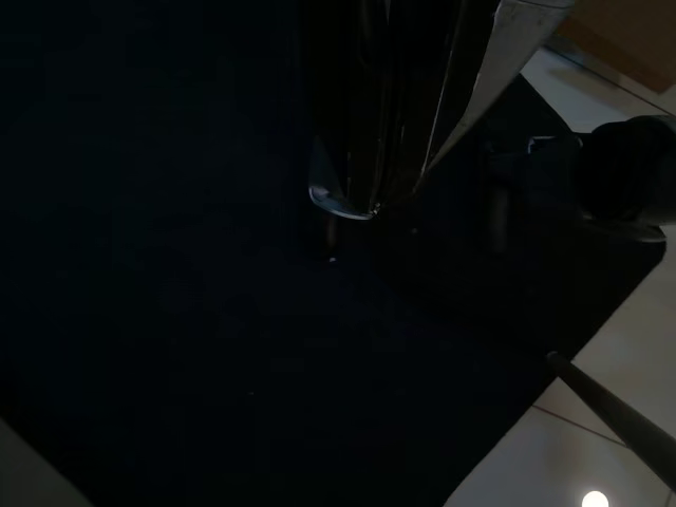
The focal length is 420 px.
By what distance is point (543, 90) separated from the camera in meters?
0.734

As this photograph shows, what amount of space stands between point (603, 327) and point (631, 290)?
8.5cm

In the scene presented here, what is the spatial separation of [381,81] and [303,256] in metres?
0.571

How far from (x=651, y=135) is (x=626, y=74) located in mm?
554

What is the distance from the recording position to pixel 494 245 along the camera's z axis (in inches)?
26.77

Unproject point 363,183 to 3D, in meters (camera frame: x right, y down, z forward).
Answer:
(0.006, -0.016, 0.090)

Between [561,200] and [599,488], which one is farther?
[599,488]

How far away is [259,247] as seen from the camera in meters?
0.625

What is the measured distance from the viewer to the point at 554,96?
2.420ft

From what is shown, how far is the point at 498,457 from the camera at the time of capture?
691mm

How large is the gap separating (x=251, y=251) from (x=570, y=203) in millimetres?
421

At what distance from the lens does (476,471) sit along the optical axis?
68.4 centimetres

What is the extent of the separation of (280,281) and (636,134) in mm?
462

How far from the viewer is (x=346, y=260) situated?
64.7cm

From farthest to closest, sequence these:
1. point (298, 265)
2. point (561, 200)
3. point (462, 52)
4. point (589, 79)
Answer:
point (589, 79), point (298, 265), point (561, 200), point (462, 52)

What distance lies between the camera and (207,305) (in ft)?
2.003

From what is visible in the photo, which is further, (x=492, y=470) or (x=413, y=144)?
(x=492, y=470)

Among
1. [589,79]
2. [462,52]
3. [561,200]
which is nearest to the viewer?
[462,52]

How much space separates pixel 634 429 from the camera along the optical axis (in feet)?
1.536

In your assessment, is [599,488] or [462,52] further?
[599,488]

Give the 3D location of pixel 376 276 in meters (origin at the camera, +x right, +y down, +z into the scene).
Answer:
(0.065, 0.031, 0.654)

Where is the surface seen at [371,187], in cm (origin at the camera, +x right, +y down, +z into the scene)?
(0.8, -1.5, 9.2)
